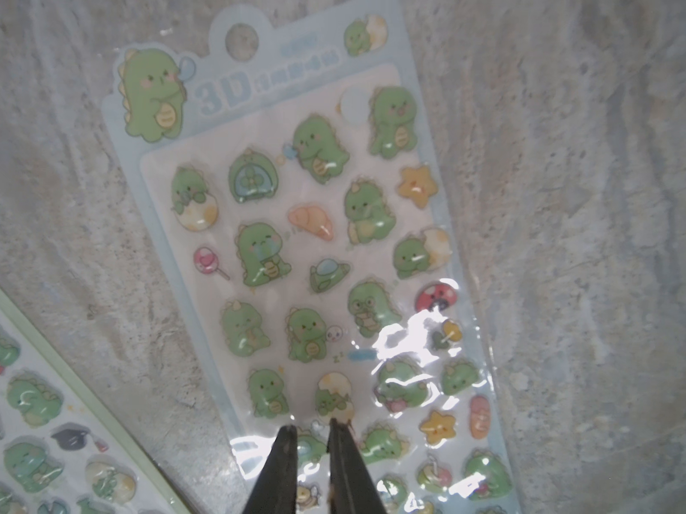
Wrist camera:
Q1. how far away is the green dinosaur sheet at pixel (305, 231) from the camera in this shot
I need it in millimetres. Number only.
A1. 95

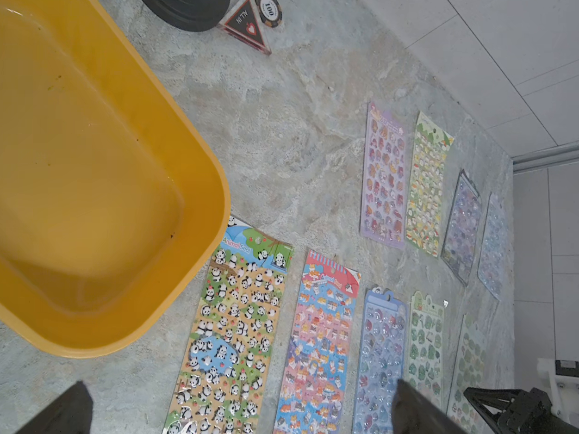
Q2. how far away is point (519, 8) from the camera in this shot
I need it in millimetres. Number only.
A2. 533

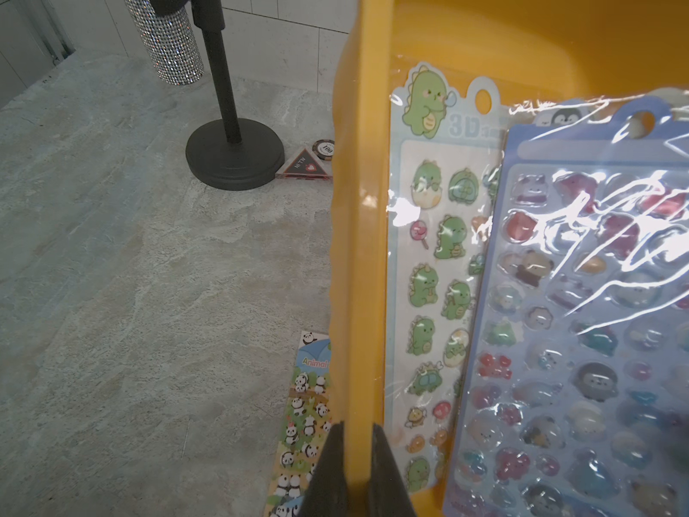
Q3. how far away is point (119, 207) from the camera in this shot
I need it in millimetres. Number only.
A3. 304

